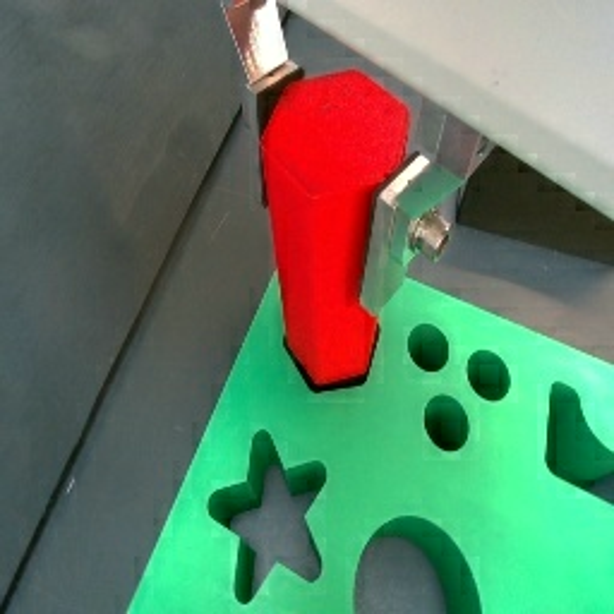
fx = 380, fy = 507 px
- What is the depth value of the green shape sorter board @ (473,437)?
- 18.2 centimetres.
